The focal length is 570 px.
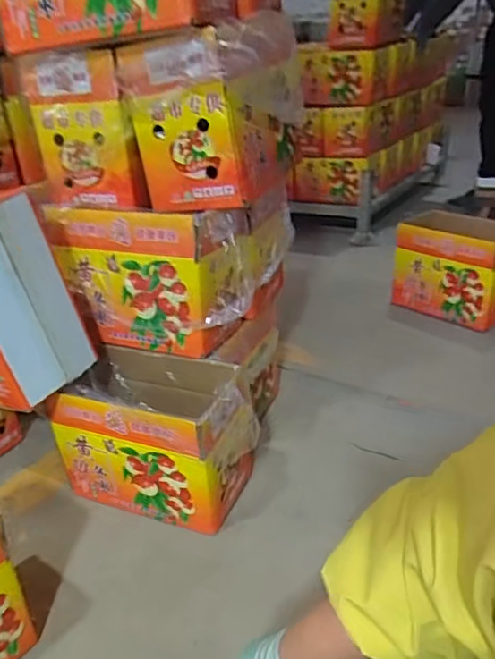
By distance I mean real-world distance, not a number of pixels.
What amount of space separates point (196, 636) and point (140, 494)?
0.306m

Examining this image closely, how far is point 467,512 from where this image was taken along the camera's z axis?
0.292 m

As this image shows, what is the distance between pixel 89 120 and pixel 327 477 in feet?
2.771

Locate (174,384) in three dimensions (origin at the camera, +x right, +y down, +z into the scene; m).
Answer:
(-0.149, 0.116, 1.153)

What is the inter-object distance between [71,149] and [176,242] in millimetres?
268

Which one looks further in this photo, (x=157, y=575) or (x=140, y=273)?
(x=140, y=273)

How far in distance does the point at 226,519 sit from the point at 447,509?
825 mm

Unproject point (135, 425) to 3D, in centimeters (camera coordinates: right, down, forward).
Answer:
(-19.8, 17.1, 98.3)

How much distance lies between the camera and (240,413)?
1.064 metres

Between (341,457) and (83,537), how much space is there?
57.5 cm

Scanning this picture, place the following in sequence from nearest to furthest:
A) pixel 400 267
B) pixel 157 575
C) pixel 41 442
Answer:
pixel 157 575
pixel 41 442
pixel 400 267

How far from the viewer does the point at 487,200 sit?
2215mm

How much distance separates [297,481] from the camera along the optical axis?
1.225m

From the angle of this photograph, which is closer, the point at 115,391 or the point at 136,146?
the point at 136,146

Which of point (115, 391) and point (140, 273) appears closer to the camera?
point (140, 273)

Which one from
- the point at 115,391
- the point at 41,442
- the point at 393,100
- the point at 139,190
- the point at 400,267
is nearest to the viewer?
the point at 139,190

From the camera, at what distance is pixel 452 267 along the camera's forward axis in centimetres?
171.8

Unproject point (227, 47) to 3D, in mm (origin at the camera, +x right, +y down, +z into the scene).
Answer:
(-33, -424, 927)

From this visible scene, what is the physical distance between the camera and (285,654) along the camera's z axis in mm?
484

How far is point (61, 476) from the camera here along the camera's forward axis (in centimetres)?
121.6

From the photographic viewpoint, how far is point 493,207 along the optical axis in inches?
87.58

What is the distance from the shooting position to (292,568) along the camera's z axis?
40.62 inches

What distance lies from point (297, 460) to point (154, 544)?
0.375 m
